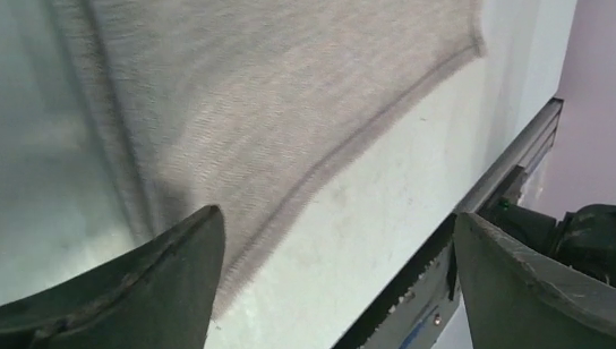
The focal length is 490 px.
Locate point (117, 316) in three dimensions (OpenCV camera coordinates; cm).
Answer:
(-3.1, 2.3, 8.3)

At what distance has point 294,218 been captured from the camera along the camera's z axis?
0.218 meters

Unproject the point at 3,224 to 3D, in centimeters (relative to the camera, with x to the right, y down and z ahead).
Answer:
(-7.4, 1.2, 12.3)

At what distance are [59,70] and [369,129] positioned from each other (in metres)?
0.152

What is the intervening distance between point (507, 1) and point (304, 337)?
30.3cm

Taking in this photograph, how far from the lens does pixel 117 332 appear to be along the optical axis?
0.083 meters

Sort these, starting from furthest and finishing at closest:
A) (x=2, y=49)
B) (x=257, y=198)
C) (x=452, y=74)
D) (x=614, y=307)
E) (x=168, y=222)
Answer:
(x=452, y=74)
(x=257, y=198)
(x=168, y=222)
(x=2, y=49)
(x=614, y=307)

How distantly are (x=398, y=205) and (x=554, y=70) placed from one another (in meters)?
0.421

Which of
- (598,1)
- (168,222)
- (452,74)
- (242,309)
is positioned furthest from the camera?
(598,1)

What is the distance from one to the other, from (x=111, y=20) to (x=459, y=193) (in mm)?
356

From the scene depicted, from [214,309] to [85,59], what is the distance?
11.0 centimetres

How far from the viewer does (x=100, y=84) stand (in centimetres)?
13.1

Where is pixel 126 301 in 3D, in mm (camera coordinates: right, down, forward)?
(-31, 22, 86)

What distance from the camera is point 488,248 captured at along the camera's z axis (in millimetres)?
114

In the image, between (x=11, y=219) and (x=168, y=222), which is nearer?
(x=11, y=219)

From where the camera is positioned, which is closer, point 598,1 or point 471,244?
point 471,244

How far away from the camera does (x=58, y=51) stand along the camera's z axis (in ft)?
0.397

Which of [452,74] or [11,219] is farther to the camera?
[452,74]

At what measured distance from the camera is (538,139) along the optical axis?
64.2 cm

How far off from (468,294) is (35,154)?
4.66 inches

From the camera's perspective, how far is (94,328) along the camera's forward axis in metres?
0.075

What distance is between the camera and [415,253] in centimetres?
38.9

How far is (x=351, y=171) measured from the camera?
256 millimetres
